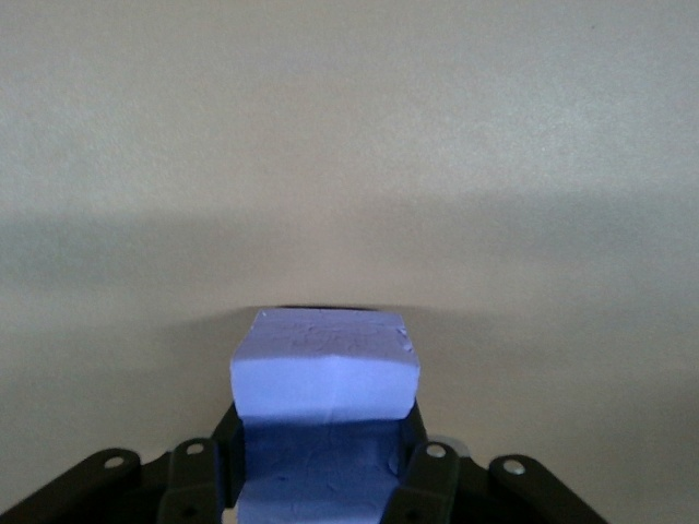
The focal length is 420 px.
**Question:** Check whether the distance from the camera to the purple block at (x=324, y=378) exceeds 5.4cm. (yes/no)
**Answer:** Yes.

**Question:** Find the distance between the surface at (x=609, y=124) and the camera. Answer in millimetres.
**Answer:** 191mm.

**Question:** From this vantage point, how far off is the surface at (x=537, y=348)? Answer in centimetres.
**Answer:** 20.8cm.

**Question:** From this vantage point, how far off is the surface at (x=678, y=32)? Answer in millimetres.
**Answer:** 186mm.

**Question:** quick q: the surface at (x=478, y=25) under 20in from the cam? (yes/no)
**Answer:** Yes.

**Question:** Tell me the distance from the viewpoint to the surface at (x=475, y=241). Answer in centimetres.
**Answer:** 19.6cm.

